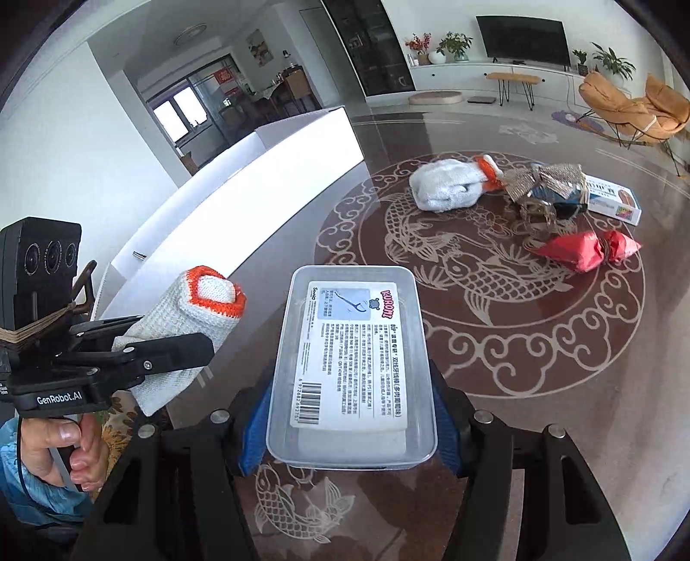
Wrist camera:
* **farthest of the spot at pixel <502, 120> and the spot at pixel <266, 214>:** the spot at pixel <502, 120>
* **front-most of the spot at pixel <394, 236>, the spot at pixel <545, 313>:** the spot at pixel <545, 313>
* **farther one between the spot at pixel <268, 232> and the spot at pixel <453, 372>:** the spot at pixel <268, 232>
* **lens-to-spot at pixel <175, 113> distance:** 356 centimeters
